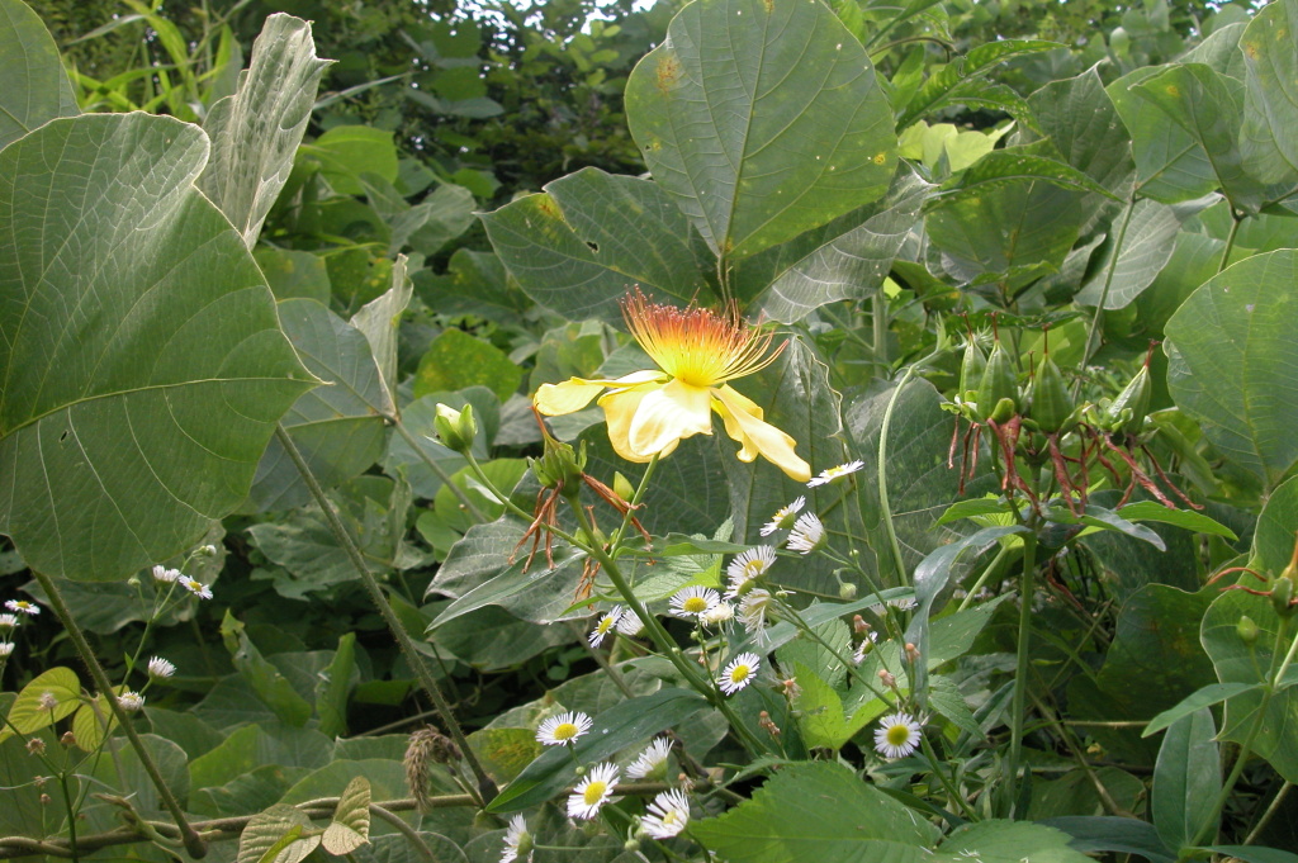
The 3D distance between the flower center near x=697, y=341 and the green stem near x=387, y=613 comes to 4.2 in.
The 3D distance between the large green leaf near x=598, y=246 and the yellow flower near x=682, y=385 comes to 4.0 in.
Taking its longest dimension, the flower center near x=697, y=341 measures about 1.5 in.
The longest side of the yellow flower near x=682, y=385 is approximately 2.3 in.
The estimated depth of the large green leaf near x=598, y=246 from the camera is 16.4 in.
